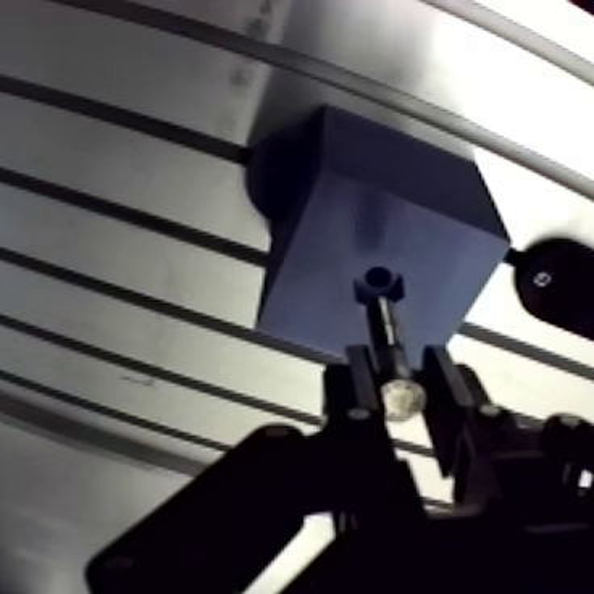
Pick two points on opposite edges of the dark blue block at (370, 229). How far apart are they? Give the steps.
Physical size ~ 9.7 cm
Endpoints: (329, 353), (402, 134)
Size in pixels = sqrt((402 - 329)**2 + (353 - 134)**2) = 231 px
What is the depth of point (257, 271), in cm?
31.4
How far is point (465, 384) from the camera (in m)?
0.15
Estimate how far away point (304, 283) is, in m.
0.23
